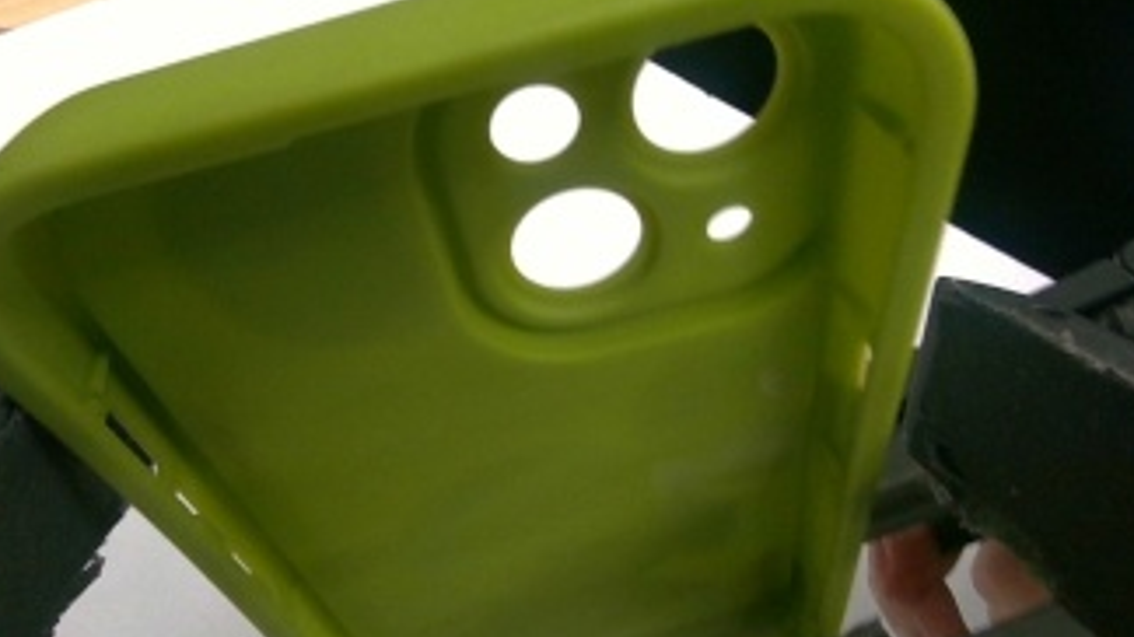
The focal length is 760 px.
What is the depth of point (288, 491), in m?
0.09
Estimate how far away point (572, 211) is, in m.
0.33
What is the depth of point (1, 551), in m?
0.06
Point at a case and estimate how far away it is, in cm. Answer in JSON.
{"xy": [428, 411], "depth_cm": 8.6}
